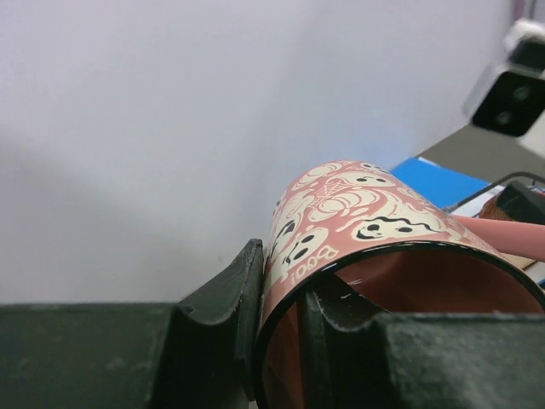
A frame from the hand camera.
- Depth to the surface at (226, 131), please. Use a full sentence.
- Measured from the camera, the surface at (226, 131) is 22.4 in away.
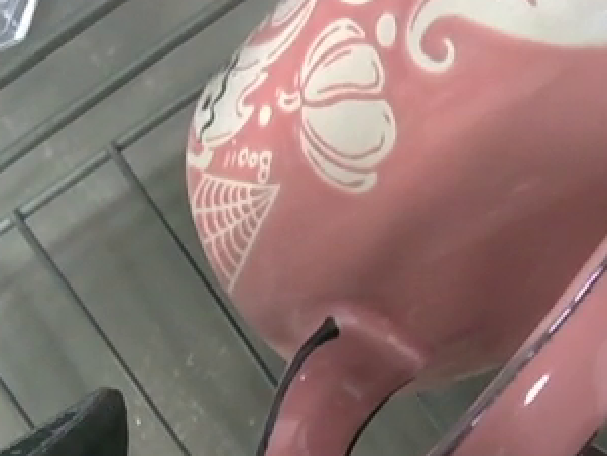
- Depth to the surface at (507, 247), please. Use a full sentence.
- Measured from the camera, the surface at (507, 247) is 4.3 in away.
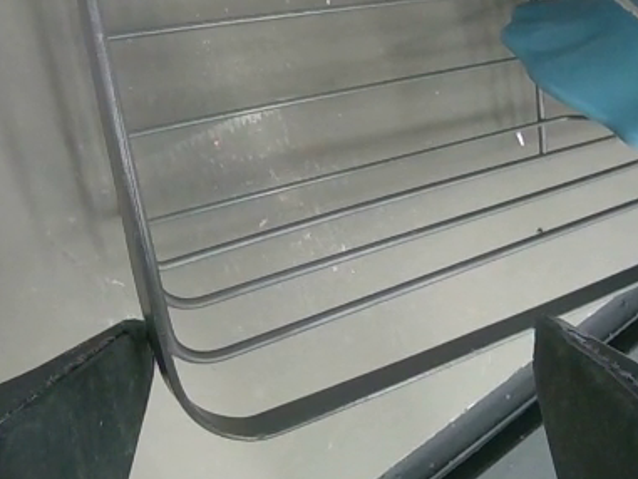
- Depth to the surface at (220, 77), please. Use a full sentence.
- Measured from the camera, the surface at (220, 77) is 9.7 in away.
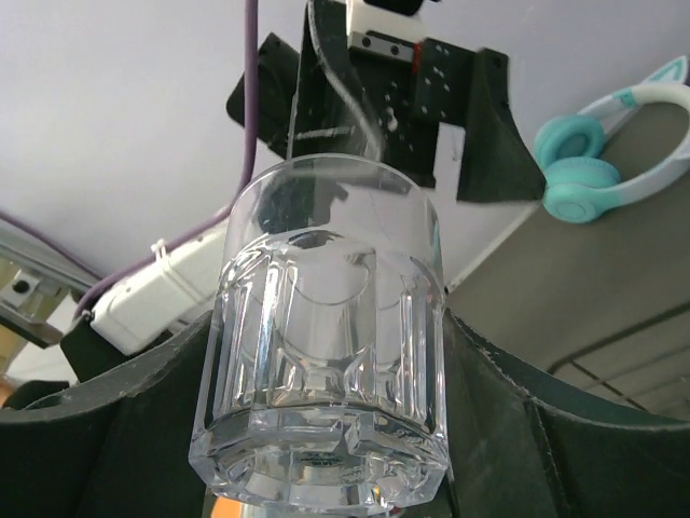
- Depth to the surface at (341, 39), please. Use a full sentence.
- Measured from the camera, the surface at (341, 39) is 9.0 in away.
